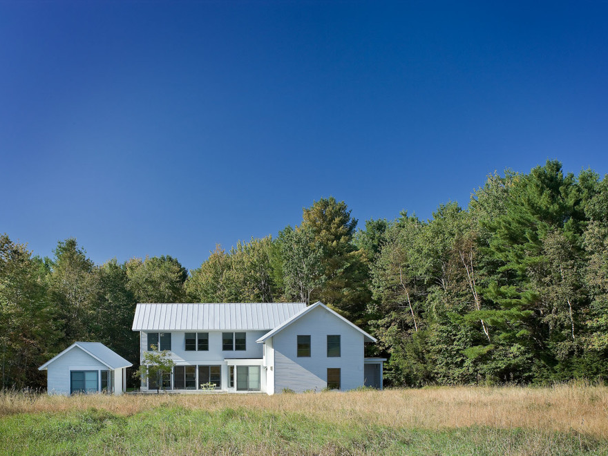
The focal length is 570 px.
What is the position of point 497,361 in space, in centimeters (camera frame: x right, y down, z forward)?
(1190, 820, 3453)

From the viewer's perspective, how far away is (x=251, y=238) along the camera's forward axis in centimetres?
6493

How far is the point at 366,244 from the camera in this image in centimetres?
5959

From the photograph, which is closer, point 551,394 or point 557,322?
point 551,394

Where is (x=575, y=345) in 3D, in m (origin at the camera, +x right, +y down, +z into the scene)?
(14.95, 6.46, 30.79)

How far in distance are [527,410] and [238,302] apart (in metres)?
30.5

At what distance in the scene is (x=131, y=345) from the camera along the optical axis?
163 feet

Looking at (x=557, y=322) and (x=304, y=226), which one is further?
(x=304, y=226)

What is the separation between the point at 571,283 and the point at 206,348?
2480 cm

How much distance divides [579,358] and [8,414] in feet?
91.3

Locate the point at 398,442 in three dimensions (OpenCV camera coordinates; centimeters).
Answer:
(196, 445, 1167)

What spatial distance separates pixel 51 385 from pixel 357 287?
78.6 ft

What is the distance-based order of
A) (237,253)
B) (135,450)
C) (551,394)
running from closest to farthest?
1. (135,450)
2. (551,394)
3. (237,253)

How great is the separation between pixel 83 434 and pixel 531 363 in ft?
90.4

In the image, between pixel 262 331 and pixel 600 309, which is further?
pixel 262 331

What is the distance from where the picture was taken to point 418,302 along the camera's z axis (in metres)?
42.0

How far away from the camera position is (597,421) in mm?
13854

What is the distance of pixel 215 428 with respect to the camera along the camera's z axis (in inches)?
551

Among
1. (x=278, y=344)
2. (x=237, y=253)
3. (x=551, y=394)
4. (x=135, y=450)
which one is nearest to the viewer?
(x=135, y=450)

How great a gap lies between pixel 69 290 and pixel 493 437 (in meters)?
43.7

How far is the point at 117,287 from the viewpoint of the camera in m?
49.7

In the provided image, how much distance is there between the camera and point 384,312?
146ft

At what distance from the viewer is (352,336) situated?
37084 millimetres
